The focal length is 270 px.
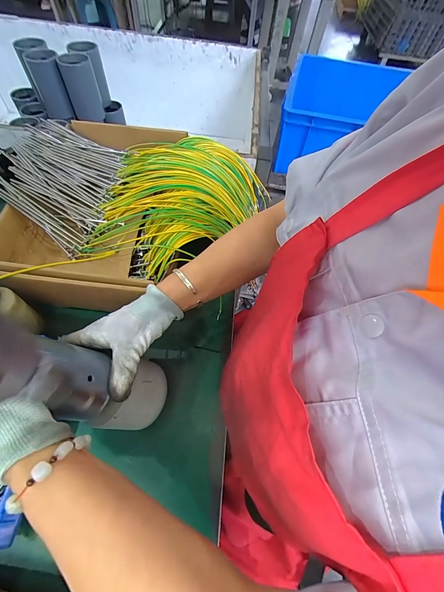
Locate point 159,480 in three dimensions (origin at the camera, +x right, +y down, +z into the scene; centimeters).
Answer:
(-7.7, 22.7, 33.2)

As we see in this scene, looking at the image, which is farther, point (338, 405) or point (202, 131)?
point (202, 131)

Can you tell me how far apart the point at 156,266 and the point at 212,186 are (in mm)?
192

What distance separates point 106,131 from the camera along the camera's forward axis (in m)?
0.540

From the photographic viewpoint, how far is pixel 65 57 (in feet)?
2.147

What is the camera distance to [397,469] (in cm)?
12.8

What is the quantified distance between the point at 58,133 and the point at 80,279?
0.352 m

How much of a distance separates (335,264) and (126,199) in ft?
1.343

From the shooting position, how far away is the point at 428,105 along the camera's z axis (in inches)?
6.92

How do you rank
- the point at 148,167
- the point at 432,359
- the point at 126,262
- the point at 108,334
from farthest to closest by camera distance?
the point at 148,167
the point at 126,262
the point at 108,334
the point at 432,359

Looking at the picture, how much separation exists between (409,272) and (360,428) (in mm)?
93

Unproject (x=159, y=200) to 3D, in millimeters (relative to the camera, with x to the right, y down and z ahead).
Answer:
(-105, -161, 456)

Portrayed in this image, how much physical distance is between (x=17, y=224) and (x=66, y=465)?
0.423m

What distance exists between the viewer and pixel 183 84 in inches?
39.08

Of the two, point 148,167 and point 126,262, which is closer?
point 126,262

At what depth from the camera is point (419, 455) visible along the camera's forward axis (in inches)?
4.84

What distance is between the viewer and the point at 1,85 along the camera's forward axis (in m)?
1.036

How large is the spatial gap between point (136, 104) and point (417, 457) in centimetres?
132.7

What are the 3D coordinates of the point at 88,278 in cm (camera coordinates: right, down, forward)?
(-18.3, -2.5, 37.2)

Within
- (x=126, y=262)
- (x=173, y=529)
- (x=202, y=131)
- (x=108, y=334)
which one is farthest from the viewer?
(x=202, y=131)

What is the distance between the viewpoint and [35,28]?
3.141 feet

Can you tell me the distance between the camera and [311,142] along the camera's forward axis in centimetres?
63.7

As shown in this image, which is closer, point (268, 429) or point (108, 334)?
point (268, 429)
